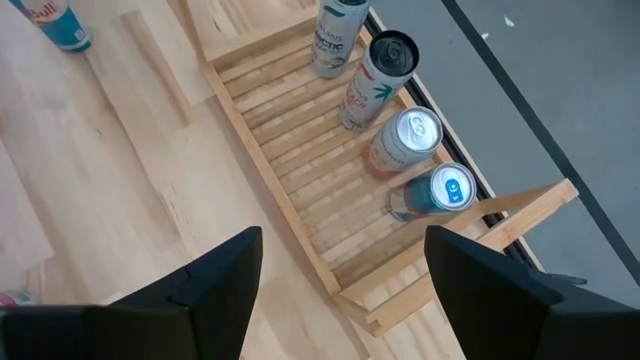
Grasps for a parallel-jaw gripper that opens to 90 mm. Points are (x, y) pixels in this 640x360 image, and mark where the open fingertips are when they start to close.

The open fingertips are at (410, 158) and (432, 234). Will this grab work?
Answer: No

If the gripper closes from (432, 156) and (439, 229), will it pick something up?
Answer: No

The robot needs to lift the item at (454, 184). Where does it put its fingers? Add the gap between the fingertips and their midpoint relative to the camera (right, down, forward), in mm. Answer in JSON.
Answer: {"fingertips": [[425, 225], [452, 159]], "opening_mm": 87, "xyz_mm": [138, 11, 368]}

